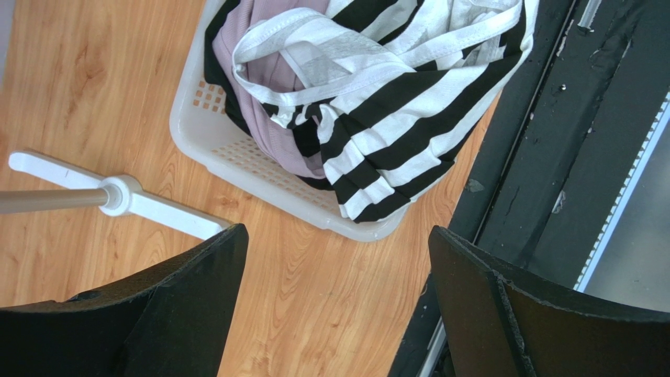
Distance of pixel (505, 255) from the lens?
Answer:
15.9 in.
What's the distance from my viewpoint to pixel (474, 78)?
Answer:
9.2 in.
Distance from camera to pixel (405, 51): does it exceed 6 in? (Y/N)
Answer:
Y.
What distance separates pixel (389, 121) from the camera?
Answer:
9.6 in.
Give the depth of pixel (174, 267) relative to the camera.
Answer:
3.7 in.
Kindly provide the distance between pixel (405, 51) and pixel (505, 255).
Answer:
11.3 in.
